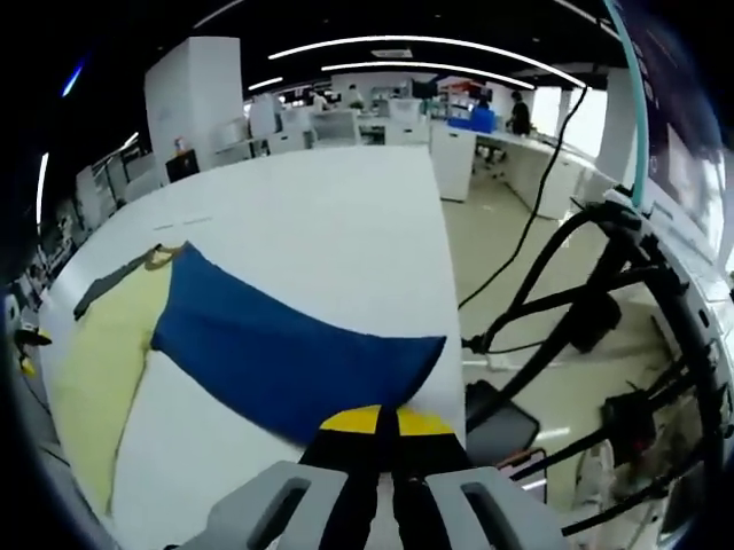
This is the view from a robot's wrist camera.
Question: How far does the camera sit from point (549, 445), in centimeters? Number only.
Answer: 70.9

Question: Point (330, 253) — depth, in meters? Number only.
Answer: 0.283

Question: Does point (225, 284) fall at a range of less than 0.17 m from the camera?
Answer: no

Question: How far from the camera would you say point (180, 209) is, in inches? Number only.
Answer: 18.3

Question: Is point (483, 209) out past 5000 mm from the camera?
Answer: no

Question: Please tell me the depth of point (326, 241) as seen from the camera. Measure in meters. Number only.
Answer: 0.302

